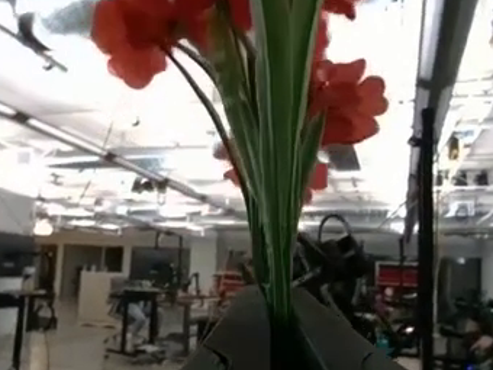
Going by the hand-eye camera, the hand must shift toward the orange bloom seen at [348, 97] up.
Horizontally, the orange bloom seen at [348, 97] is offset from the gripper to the right.
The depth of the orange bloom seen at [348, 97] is 4.0 in.
